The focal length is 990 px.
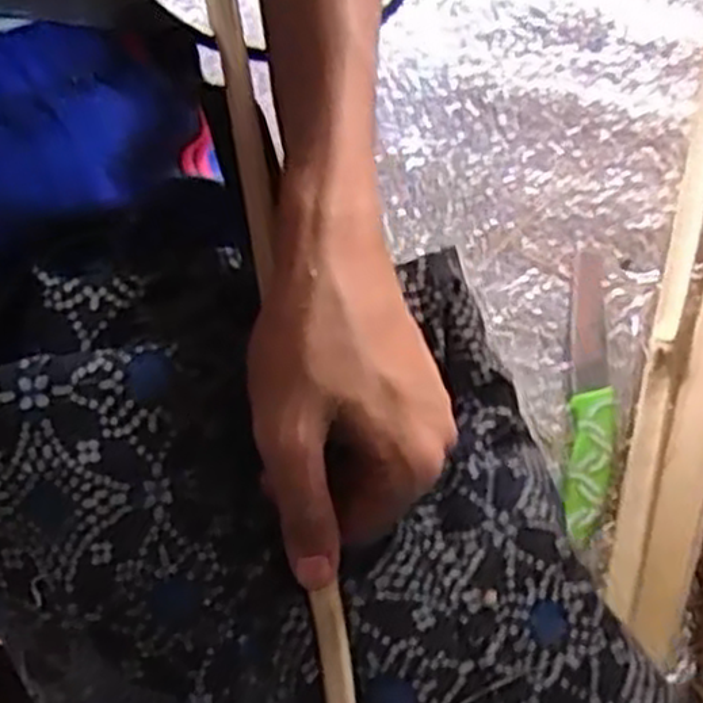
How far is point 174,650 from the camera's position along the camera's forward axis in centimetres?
35.1

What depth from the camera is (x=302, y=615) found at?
0.357 meters

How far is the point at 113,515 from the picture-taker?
352 millimetres

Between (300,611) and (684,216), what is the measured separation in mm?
351

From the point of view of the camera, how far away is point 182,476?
1.158 feet

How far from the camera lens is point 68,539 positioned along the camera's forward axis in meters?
0.350

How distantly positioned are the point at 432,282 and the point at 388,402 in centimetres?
8.4

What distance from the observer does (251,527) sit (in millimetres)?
355

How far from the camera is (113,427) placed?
1.159ft

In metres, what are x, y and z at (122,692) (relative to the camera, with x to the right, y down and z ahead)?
(-0.087, 0.130, 0.358)

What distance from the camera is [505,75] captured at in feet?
1.962

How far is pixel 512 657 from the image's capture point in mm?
366

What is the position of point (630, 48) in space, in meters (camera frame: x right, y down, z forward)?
(0.164, -0.175, 0.623)

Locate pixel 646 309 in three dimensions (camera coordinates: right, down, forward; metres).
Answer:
(0.163, -0.020, 0.567)
